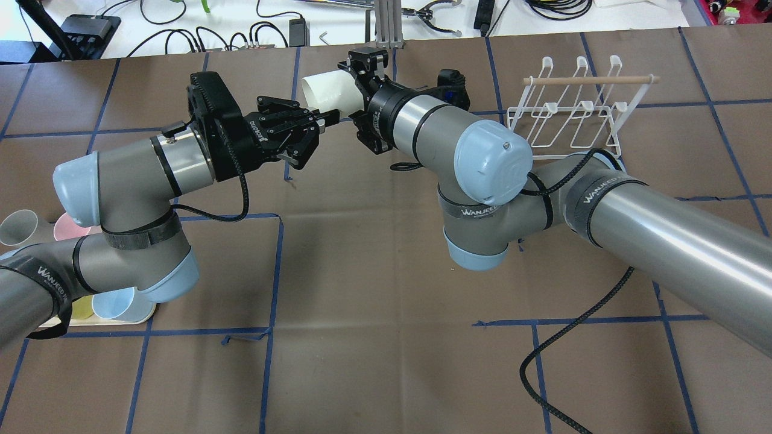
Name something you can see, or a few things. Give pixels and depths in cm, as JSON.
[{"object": "black power adapter", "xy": [299, 32], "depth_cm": 119.8}, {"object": "aluminium frame post", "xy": [389, 36], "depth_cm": 103.6}]
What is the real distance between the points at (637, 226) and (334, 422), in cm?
58.0
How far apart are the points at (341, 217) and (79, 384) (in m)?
0.57
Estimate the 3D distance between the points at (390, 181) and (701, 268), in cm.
64.3
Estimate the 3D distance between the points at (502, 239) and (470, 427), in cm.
39.3
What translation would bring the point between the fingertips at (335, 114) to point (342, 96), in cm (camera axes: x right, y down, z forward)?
1.1, -2.3, -1.0
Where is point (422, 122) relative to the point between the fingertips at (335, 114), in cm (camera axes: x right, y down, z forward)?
11.1, 4.3, -14.1
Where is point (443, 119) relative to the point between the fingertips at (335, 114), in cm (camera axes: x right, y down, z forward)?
13.2, 4.3, -15.5
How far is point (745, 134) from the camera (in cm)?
91.0
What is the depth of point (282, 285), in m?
0.83
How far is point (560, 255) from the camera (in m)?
0.83
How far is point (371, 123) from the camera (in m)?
0.53
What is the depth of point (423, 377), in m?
0.74
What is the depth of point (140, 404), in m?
0.75
